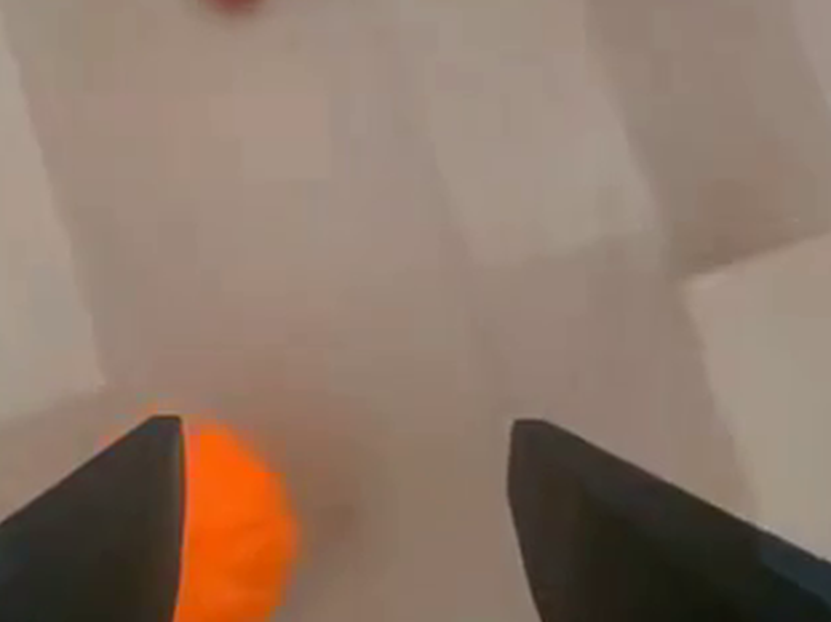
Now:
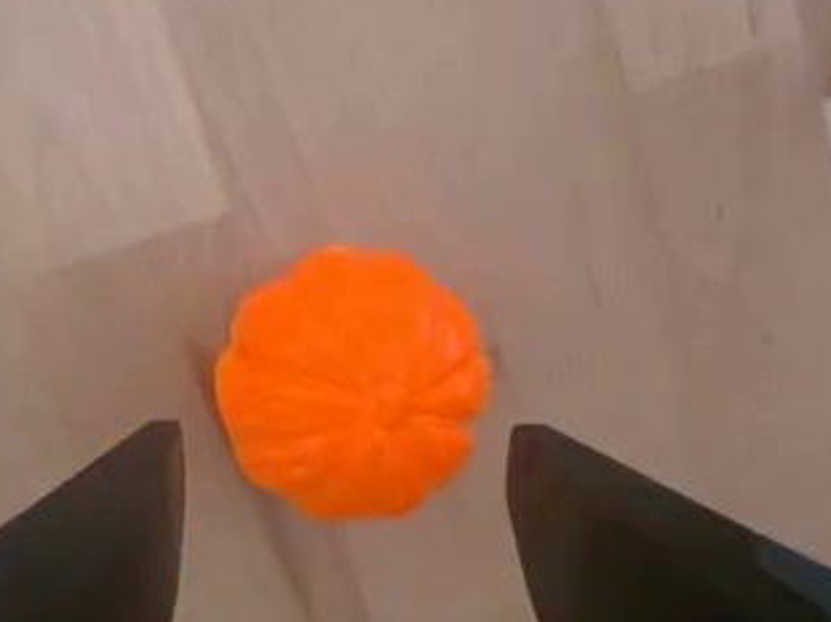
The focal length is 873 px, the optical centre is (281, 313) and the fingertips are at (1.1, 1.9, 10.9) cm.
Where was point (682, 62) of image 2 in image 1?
[531, 251]
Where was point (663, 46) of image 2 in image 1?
[512, 238]
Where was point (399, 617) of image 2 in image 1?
out of view
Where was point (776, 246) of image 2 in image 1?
[634, 415]
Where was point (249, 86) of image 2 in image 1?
[129, 285]
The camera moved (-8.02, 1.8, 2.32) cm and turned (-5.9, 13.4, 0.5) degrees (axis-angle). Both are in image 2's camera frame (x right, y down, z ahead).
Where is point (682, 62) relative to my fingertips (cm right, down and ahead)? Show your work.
Same point in image 1: (531, 251)
Lens distortion: small
With the camera's turn undone = (531, 251) rotated by (5.9, -13.4, -0.5) degrees = (321, 162)
Shift in x = 321 - 682 = -361 px
Pixels from centre = 321 - 281 = 40 px
Depth = (focal length * move right - pixels from centre * move ahead) / shift = (873 * (-8.02) - 40 * 2.32) / (-361) = (-7001.46 - 92.8) / (-361) = -7094.26 / (-361) = 19.7 cm
Right of the camera = (x - centre x) * depth / focal length = (682 - 281) * 19.7 / 873 = 9.0 cm
Down from the camera = (y - centre y) * depth / focal length = (62 - 313) * 19.7 / 873 = -5.7 cm
From the fingertips = (right, down, depth) - fingertips = (9.0, -5.7, 19.7) - (1.1, 1.9, 10.9) = (7.9, -7.6, 8.8) cm
Between the fingers? no
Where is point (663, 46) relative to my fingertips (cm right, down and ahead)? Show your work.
Same point in image 1: (512, 238)
Lens distortion: small
With the camera's turn undone = (512, 238) rotated by (5.9, -13.4, -0.5) degrees = (303, 149)
Shift in x = 303 - 663 = -360 px
Pixels from centre = 303 - 281 = 22 px
Depth = (focal length * move right - pixels from centre * move ahead) / shift = (873 * (-8.02) - 22 * 2.32) / (-360) = (-7001.46 - 51.04) / (-360) = -7052.5 / (-360) = 19.6 cm
Right of the camera: about 8.7 cm
Down from the camera: about -6.1 cm
From the fingertips = (right, down, depth) - fingertips = (8.7, -6.1, 19.6) - (1.1, 1.9, 10.9) = (7.6, -8.0, 8.7) cm
Between the fingers? no
